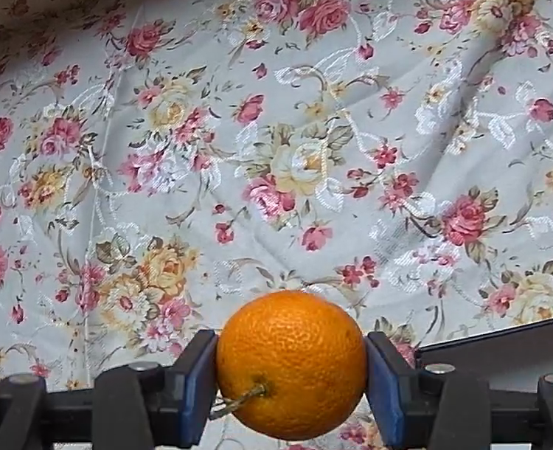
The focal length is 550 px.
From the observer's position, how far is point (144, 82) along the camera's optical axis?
300 mm

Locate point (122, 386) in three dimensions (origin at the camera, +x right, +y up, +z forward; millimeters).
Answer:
(-26, -27, 87)

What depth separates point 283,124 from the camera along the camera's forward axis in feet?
0.905

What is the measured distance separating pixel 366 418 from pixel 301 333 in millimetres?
127

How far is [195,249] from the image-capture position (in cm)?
26.6

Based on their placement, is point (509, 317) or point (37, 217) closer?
point (509, 317)

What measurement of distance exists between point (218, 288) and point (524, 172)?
0.156 meters

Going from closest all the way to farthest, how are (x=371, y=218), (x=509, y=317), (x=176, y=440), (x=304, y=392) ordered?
(x=176, y=440)
(x=304, y=392)
(x=509, y=317)
(x=371, y=218)

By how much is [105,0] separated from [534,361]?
325 millimetres

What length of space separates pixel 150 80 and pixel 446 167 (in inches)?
6.67

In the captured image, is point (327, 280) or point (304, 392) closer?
point (304, 392)

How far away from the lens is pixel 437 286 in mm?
238

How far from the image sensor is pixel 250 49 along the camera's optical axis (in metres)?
0.292

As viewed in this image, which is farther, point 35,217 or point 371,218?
point 35,217

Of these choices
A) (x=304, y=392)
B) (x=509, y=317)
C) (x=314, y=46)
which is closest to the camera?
(x=304, y=392)

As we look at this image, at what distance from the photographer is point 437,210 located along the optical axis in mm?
246

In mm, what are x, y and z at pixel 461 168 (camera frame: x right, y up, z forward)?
(88, 27, 250)

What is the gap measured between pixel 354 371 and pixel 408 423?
3.3 centimetres

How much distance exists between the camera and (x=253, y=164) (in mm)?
273

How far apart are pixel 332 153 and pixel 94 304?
14.0 centimetres

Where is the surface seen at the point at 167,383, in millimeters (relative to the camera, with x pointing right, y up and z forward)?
(-21, -31, 102)

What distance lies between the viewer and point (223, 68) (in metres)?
0.292

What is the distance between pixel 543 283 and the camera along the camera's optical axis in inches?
9.00
